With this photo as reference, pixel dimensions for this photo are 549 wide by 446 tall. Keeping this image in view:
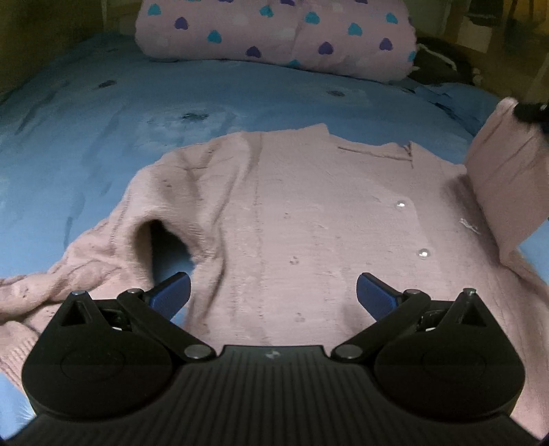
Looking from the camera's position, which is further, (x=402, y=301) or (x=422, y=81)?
(x=422, y=81)

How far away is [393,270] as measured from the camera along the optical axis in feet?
0.693

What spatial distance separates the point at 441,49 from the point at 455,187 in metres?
1.084

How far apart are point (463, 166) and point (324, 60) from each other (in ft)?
1.572

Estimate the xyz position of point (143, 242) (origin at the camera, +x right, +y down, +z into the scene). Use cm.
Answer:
(-9.3, 1.9, 16.4)

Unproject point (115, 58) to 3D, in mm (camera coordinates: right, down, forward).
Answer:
(-613, -603, 701)

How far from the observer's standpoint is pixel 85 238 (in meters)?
0.185

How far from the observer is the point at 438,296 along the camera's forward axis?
19.0cm

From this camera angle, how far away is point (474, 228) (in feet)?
0.865

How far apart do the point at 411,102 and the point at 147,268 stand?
0.768 m

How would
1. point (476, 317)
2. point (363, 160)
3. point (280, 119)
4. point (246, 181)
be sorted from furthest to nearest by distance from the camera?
point (280, 119), point (363, 160), point (246, 181), point (476, 317)

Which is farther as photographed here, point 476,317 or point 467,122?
point 467,122

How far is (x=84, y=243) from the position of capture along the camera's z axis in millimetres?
182

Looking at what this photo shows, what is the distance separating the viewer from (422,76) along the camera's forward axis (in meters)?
0.857

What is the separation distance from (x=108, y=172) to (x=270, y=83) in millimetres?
416

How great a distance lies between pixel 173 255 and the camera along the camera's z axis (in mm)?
202

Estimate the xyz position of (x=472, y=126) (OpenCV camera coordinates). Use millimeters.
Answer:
(587, -265, 556)

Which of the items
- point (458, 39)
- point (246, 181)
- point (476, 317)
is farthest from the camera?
point (458, 39)

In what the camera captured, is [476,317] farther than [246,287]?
No

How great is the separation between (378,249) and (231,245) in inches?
5.30

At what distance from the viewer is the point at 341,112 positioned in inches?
18.00

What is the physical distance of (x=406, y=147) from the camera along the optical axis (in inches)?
14.84

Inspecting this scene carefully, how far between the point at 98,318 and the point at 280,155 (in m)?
0.275
